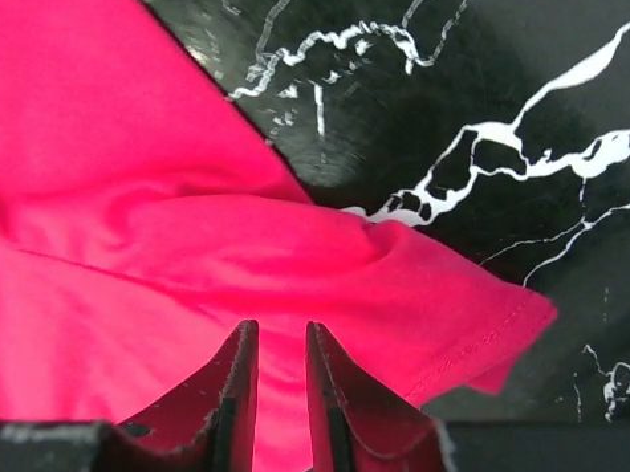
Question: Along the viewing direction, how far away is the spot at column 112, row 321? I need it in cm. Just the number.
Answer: 21.3

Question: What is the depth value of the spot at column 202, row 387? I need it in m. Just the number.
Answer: 0.094

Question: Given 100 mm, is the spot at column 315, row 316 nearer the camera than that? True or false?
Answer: False

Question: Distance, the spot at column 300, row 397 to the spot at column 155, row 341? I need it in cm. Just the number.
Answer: 6.5

